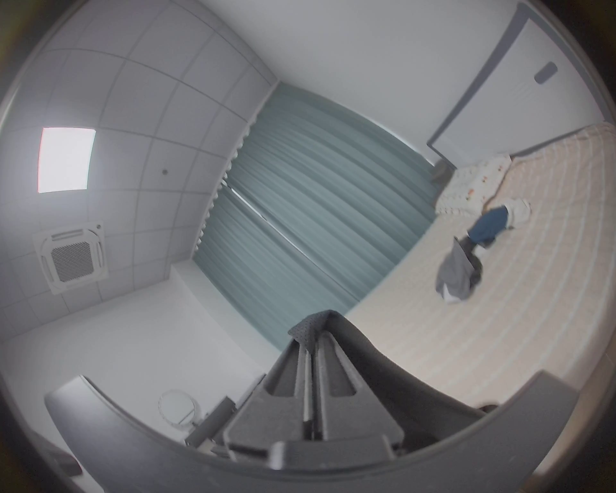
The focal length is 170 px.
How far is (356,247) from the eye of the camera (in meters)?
1.807

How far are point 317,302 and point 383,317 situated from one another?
1.184 meters

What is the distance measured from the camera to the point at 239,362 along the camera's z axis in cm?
221.0

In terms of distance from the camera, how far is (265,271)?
2284 mm

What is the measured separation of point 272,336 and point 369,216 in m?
2.301

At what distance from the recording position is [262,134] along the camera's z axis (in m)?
1.963

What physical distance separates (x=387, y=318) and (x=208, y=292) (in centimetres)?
279.7

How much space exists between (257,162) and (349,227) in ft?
4.885

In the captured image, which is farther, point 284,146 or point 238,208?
point 238,208

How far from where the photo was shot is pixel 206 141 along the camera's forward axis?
5.441 ft

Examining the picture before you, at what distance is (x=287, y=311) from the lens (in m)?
2.267

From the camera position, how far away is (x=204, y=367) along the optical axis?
1872 millimetres

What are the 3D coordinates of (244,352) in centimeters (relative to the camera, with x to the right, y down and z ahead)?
(-94.7, 159.4, 217.2)

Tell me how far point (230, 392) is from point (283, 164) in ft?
10.642

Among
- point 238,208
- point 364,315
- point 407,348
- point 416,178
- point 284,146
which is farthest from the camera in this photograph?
point 238,208

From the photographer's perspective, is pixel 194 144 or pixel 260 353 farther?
pixel 260 353

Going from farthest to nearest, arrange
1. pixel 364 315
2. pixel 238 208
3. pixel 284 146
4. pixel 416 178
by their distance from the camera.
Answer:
pixel 238 208 → pixel 284 146 → pixel 416 178 → pixel 364 315

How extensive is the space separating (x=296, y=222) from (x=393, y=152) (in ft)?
4.458

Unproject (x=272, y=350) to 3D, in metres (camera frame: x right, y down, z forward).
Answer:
(-0.578, 1.705, 2.456)

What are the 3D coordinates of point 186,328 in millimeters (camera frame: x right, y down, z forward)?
(-1947, 1319, 2149)

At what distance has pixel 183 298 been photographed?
2467 mm

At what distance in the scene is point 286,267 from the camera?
2.150 meters

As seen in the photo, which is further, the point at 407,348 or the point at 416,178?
the point at 416,178
